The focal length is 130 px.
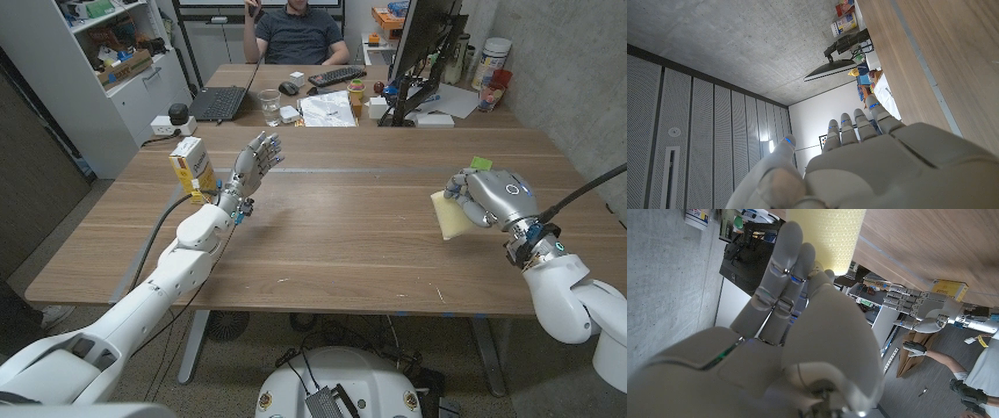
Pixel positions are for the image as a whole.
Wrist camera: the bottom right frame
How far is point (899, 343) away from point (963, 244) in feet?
6.740

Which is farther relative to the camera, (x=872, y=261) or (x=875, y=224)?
(x=872, y=261)

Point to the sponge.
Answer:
(827, 235)

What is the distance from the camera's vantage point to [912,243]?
0.366 metres

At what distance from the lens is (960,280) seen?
0.457 metres

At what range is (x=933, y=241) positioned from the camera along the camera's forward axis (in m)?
0.321

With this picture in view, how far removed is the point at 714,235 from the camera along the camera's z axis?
1.346 metres

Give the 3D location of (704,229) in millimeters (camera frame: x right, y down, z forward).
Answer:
(-697, -530, 849)

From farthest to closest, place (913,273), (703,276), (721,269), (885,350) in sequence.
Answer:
1. (885,350)
2. (703,276)
3. (721,269)
4. (913,273)

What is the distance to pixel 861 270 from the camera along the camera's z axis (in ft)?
3.091

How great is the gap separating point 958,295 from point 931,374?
64.52 inches

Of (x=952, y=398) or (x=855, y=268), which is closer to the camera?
(x=855, y=268)

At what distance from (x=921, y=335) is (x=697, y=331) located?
2.778 m

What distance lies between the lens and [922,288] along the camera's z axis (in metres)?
0.741

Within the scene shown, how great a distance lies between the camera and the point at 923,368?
166.7cm

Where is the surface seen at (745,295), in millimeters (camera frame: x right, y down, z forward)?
(-1138, -337, 2249)

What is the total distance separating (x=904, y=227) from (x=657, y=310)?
1.239 metres

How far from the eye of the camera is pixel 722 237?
951 mm
